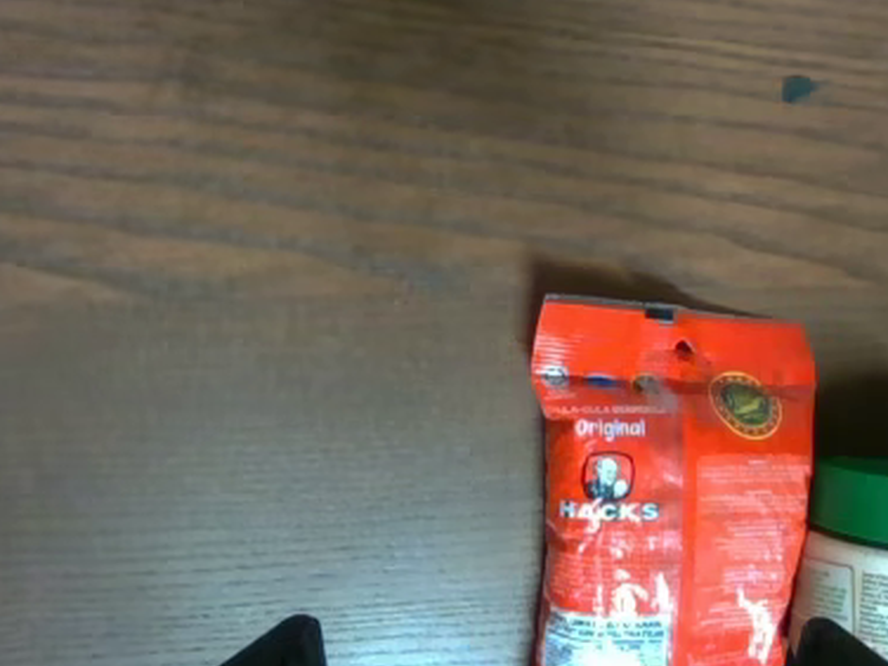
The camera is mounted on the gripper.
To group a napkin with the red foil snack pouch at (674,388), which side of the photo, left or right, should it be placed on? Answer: Right
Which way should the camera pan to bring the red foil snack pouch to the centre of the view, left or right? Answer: Right
